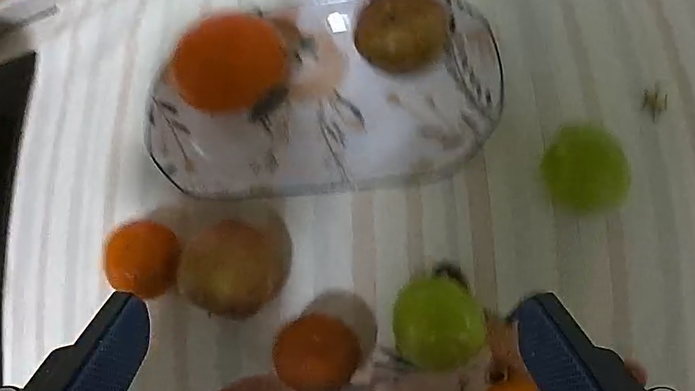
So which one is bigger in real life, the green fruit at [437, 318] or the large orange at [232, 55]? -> the large orange
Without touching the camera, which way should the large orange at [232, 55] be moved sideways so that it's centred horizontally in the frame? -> right
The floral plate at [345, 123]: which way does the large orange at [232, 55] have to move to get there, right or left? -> right
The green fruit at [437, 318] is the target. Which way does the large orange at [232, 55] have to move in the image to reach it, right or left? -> right
